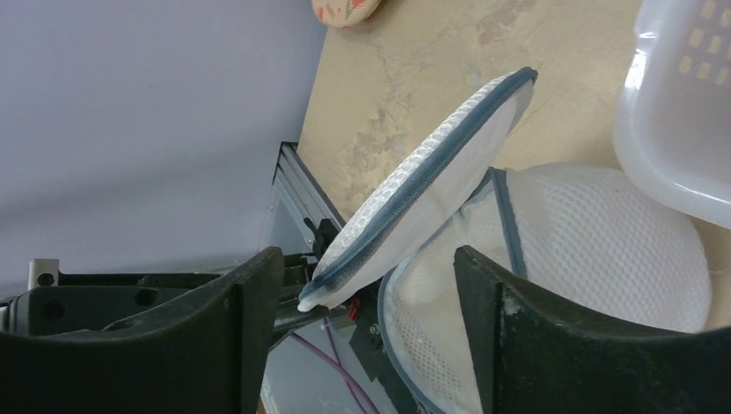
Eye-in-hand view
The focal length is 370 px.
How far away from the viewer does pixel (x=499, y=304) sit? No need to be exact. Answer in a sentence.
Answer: Pixel (x=499, y=304) sits 9 cm from the camera.
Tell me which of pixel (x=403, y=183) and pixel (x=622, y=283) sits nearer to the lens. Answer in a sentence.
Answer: Weighing pixel (x=403, y=183) against pixel (x=622, y=283) for camera distance, the nearer is pixel (x=403, y=183).
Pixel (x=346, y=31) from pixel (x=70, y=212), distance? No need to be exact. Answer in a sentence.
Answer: In the real scene, pixel (x=346, y=31) and pixel (x=70, y=212) are separated by 49 cm, point to point.
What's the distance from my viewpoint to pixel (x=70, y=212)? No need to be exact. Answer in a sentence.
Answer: In camera coordinates, pixel (x=70, y=212) has a depth of 56 cm.
